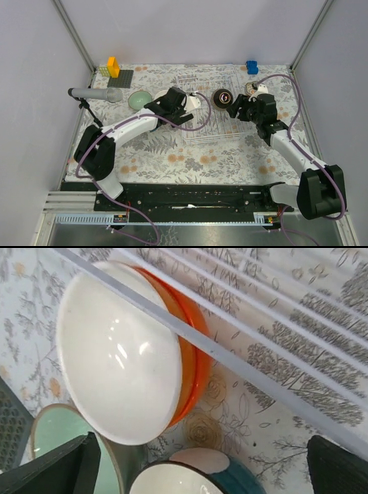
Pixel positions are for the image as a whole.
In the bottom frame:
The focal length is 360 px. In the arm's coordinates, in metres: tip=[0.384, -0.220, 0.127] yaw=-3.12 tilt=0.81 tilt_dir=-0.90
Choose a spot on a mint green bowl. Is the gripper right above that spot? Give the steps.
Mint green bowl: pixel (106, 492)
Spot straight below the gripper: (296, 383)
Gap right in the image ≈ -0.162 m
Gap up in the image ≈ -0.118 m
Image right, in the arm's axes = (cos(yaw), sin(yaw)) = (cos(-3.12), sin(-3.12)) = (-1.000, -0.022)
Image up, in the arm's axes = (-sin(yaw), cos(yaw)) = (0.022, -1.000)
Move = gap right × image right + gap up × image up = -0.162 × (-1.000, -0.022) + (-0.118) × (0.022, -1.000) = (0.159, 0.122) m
Target = tip + move = (0.384, -0.220) + (0.159, 0.122) = (0.543, -0.098) m
Distance to move = √(0.159² + 0.122²) = 0.200 m
Lined up (within 0.02 m)? 0.200 ≥ 0.02, so no
